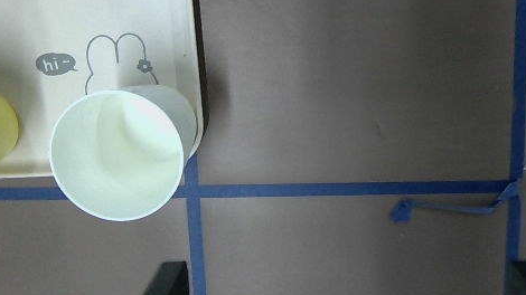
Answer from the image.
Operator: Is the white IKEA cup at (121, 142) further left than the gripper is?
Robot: Yes.
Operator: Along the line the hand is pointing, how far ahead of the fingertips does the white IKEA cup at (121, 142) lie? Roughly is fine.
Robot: Around 21cm.
